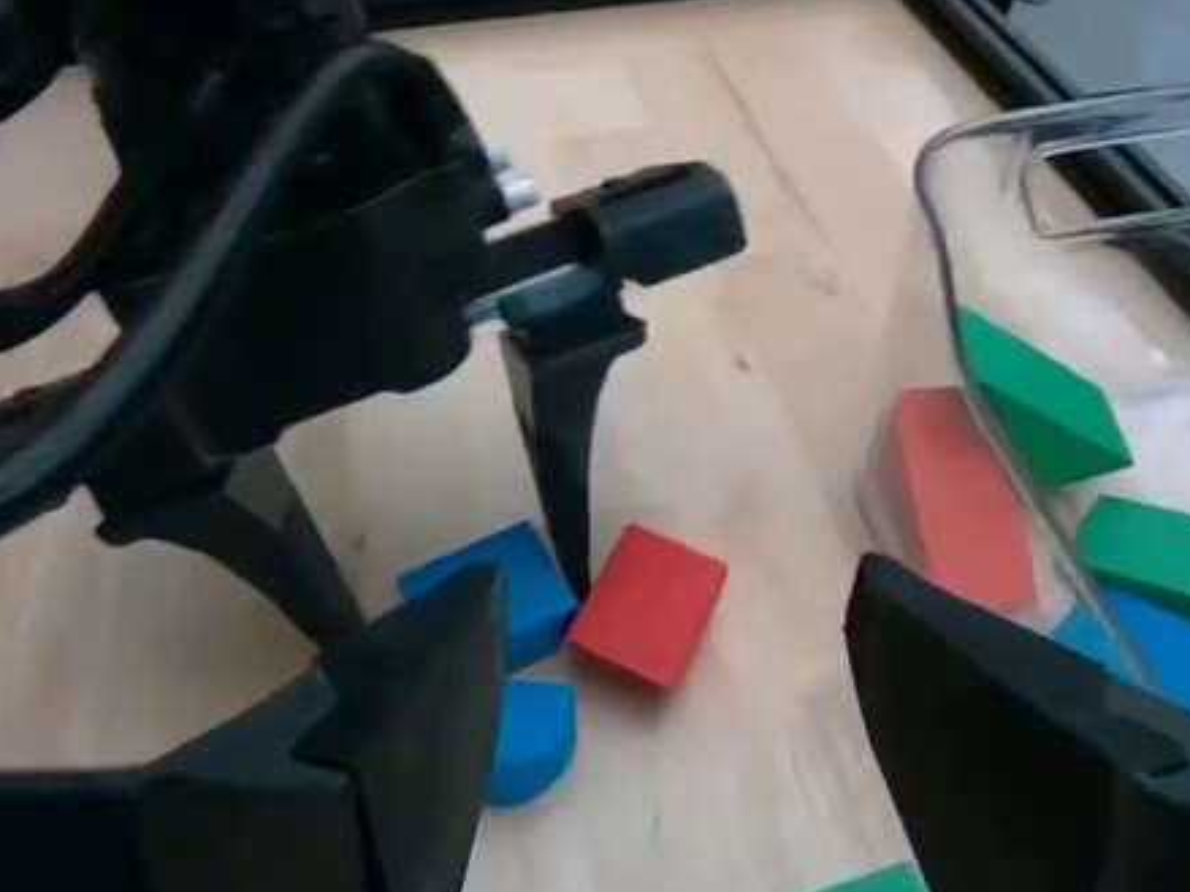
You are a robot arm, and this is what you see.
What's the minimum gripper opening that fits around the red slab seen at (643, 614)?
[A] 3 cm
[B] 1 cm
[A]
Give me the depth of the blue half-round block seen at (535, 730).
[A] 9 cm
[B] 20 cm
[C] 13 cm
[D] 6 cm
[B]
